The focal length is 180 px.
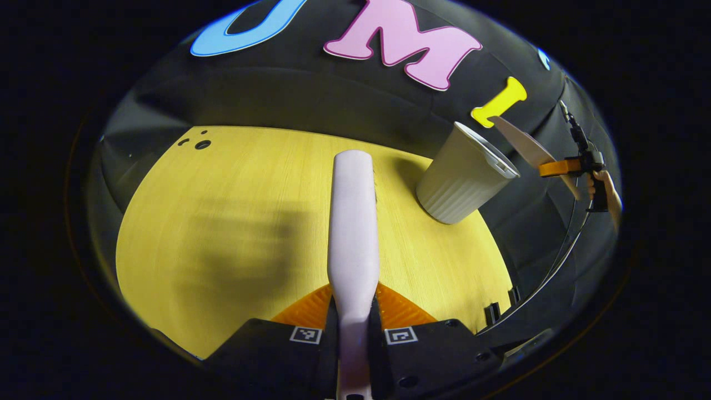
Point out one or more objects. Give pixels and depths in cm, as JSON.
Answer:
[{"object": "ribbed garbage bin", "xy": [464, 175], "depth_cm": 34.0}, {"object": "yellow wooden desktop", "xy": [233, 222], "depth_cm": 26.6}, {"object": "broom", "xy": [353, 222], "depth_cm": 11.6}]

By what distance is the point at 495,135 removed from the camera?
18.19 inches

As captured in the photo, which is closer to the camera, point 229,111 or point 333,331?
point 333,331

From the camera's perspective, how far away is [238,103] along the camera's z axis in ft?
1.20

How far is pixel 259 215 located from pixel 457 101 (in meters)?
0.66

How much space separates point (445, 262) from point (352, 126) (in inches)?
20.53

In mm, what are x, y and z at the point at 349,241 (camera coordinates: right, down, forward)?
(-3, 28, 109)

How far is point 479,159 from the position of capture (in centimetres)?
29.3

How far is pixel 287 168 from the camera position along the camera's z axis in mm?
398

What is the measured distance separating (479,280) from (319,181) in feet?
1.69

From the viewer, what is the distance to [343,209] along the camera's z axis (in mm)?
121

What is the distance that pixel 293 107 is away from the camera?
16.96 inches

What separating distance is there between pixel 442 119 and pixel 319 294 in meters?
0.65

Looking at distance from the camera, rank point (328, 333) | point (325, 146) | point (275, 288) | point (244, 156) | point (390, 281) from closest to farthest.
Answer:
point (328, 333) < point (275, 288) < point (390, 281) < point (244, 156) < point (325, 146)

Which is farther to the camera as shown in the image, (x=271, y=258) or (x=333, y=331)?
(x=271, y=258)

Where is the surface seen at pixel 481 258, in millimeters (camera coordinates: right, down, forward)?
(380, 188, 413)

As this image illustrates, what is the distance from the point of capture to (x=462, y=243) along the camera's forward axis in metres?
0.42

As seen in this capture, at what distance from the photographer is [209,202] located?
0.27 meters
